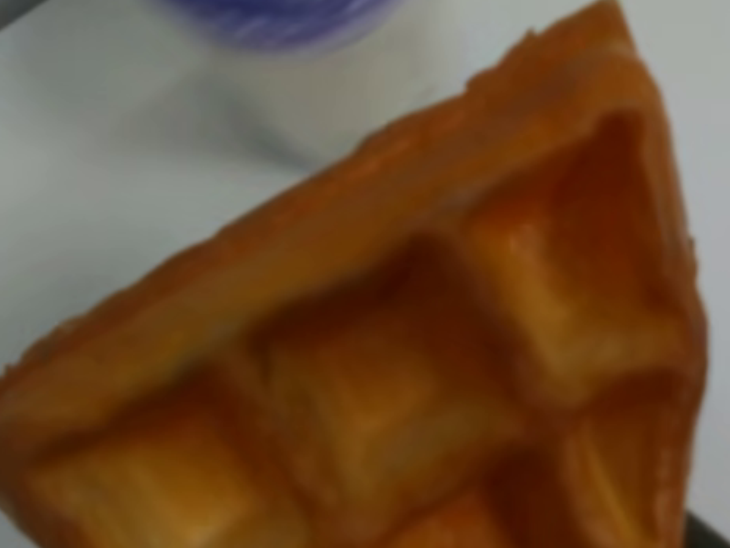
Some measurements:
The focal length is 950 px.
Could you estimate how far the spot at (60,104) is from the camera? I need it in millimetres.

Estimated at 272 millimetres.

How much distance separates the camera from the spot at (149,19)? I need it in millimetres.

I'd estimate 272 millimetres.

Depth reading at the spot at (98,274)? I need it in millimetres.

It's roughly 266 millimetres from the lens.

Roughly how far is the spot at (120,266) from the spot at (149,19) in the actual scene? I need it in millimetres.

About 69 millimetres.

